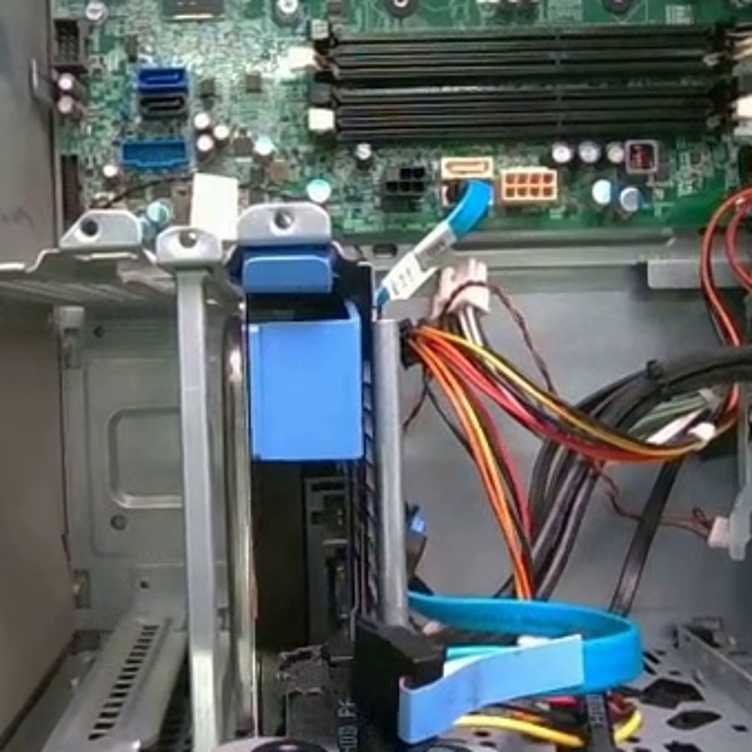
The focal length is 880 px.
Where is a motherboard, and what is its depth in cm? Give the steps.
Position in the image: (356, 18)
Opposite edges: (54, 32), (744, 32)
Span in the image = 744 - 54 = 690 px
Actual span ≈ 23.5 cm
Distance from the camera = focal length * actual span / span in the image = 880 * 23.5 / 690 = 30.0 cm
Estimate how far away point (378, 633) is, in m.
0.142
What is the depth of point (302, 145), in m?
0.309
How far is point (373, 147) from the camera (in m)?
0.308
